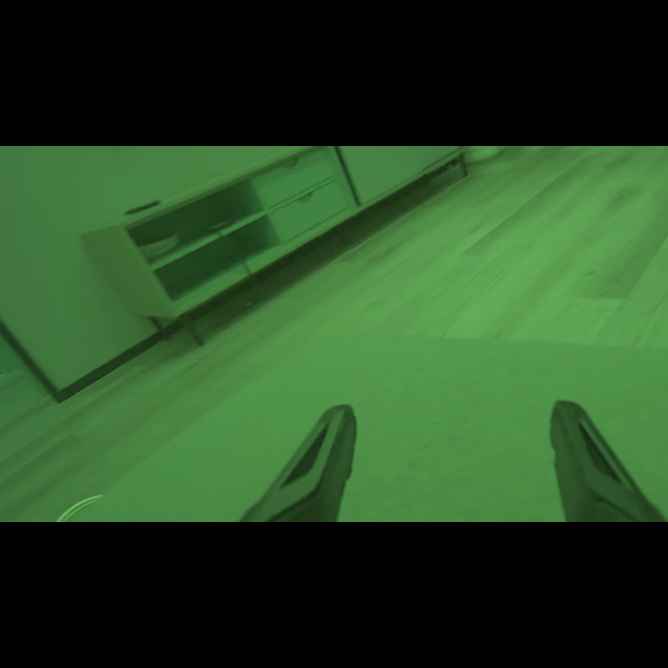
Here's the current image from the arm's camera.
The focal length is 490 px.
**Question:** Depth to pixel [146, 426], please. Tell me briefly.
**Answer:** Close to 161 cm.

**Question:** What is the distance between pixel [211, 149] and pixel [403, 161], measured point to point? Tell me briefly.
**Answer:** Around 93 cm, point to point.

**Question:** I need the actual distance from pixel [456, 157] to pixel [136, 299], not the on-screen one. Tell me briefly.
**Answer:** Best guess: 198 cm.

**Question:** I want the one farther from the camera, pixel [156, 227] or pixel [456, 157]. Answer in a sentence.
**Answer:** Pixel [456, 157] is deeper.

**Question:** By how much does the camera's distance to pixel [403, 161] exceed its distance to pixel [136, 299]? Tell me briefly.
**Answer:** About 52 cm.

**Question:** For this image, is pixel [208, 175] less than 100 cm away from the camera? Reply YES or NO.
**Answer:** NO

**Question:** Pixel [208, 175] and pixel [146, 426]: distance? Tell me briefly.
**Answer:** Roughly 122 cm in a straight line.

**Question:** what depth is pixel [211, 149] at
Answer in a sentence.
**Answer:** It's about 235 cm away.

